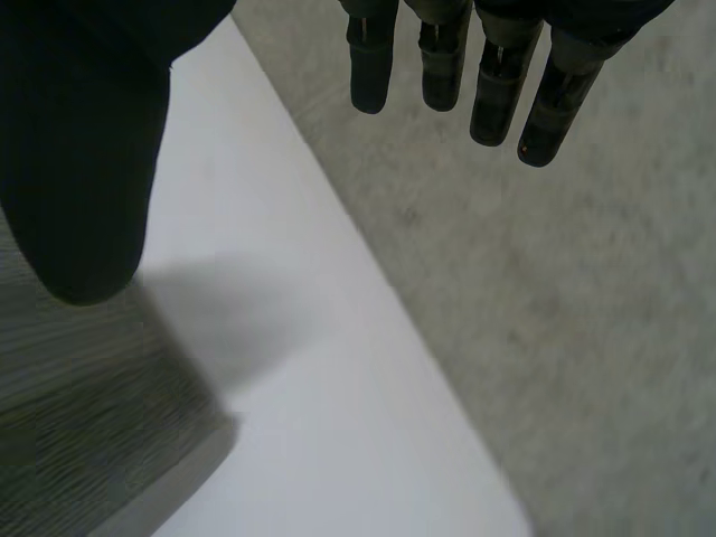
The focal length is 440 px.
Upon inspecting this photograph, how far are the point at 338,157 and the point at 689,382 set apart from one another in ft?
1.657

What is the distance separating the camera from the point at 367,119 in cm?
59.3

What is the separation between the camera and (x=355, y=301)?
519 millimetres

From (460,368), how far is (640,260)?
9.86 inches

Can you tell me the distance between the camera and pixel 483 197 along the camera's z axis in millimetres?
551

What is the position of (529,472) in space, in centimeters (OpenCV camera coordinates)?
(23.0, 27.2, 57.2)

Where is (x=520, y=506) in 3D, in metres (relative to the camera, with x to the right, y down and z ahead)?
(0.222, 0.322, 0.582)

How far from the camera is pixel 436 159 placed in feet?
1.858

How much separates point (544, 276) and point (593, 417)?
0.183 m

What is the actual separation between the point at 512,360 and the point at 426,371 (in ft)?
0.362

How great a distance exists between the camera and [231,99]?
501mm

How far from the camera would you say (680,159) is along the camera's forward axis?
47.0 cm

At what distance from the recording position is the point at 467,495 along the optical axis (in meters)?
0.514

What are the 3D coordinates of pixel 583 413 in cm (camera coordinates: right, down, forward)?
(28.2, 18.3, 53.8)

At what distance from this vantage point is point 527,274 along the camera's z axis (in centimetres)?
54.3

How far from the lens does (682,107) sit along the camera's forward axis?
1.522 feet

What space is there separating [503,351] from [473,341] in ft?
0.129

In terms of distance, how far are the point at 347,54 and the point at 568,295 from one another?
0.424 meters
